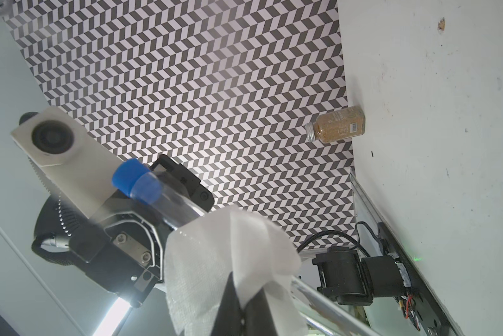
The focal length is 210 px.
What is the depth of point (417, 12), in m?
0.217
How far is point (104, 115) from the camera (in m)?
0.721
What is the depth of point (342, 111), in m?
0.452
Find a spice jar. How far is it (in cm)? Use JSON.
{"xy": [336, 124], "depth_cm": 44.5}
